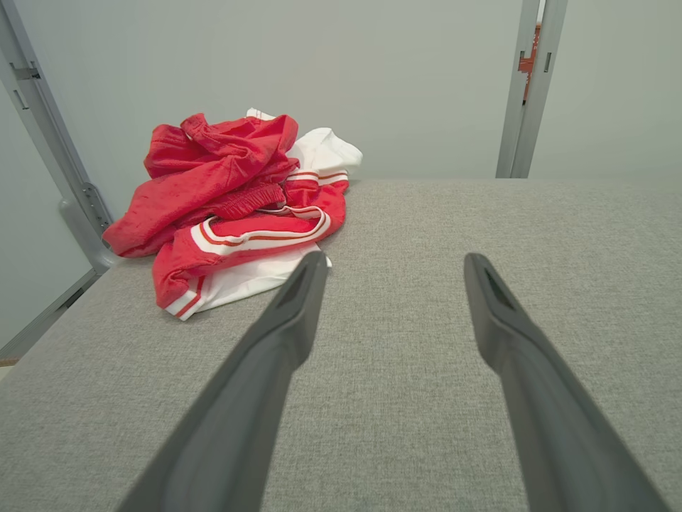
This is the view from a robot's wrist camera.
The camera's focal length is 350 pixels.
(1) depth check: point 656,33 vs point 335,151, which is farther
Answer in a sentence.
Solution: Point 656,33 is the more distant one.
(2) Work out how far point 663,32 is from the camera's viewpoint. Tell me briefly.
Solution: Approximately 54.0 cm.
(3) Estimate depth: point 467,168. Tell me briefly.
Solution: Roughly 74.6 cm.
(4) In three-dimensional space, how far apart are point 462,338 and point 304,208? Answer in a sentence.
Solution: It's about 19.2 cm.
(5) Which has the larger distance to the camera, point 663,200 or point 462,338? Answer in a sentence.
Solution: Point 663,200, it's more distant.
